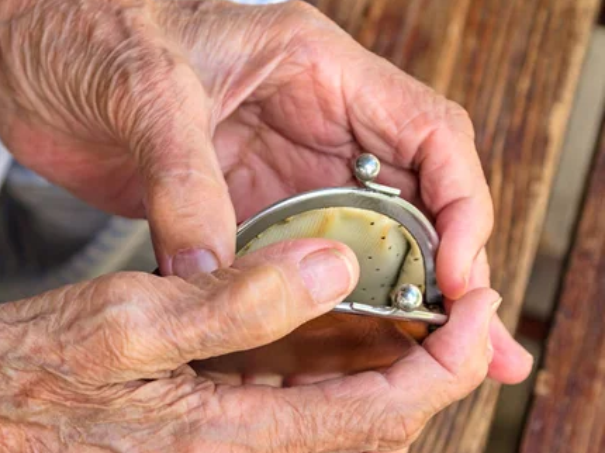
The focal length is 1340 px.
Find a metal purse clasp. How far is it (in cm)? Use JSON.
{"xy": [386, 210], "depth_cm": 34.9}
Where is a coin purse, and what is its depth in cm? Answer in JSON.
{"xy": [380, 283], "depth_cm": 36.2}
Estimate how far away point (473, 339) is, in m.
0.35
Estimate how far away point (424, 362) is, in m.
0.35
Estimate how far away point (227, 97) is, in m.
0.40
